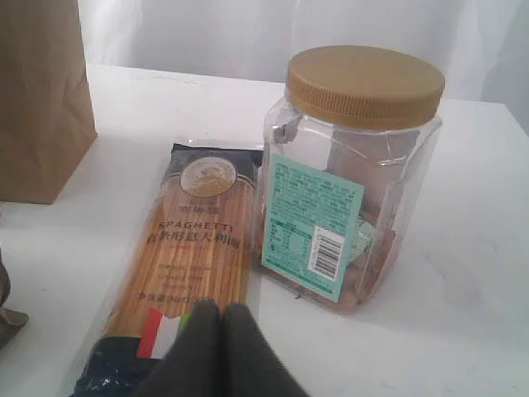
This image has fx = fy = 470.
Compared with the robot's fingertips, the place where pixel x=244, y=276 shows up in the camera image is higher.
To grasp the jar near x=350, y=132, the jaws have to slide right.
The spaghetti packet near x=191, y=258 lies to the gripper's left.
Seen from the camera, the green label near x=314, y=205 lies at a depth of 0.31 m.
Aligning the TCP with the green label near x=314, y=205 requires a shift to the right.
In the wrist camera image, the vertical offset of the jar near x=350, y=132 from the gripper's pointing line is 0.02 m up.
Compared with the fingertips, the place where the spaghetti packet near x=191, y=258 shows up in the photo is higher.
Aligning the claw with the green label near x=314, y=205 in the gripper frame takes 0.06 m right and 0.03 m down.
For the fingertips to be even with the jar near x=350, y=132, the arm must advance 0.17 m.
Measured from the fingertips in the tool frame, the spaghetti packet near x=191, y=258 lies 0.02 m left, 0.08 m down and 0.21 m forward.
